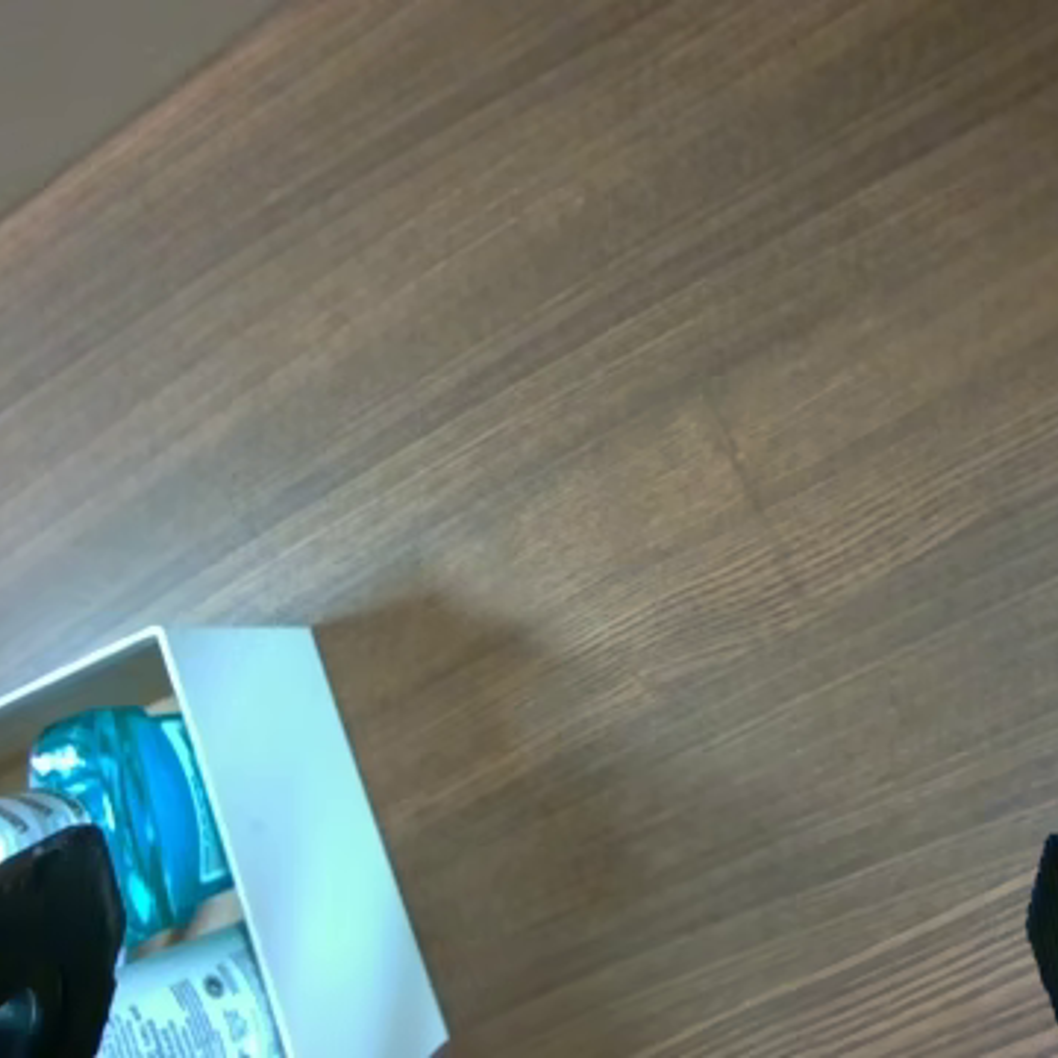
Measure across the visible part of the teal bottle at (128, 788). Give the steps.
Real size ≈ 7.3 cm
Endpoints: (82, 711), (197, 903)
Size in pixels = √((197 - 82)² + (903 - 711)²) = 224 px
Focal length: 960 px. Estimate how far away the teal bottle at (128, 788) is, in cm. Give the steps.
Distance from the camera = focal length · real size / size in pixels = 960 · 7.3 / 224 = 31.3 cm
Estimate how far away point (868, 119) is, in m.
0.397
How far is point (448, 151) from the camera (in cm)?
44.3
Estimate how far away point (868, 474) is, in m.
0.380
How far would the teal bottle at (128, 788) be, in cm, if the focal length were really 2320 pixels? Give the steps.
Distance from the camera = focal length · real size / size in pixels = 2320 · 7.3 / 224 = 75.6 cm
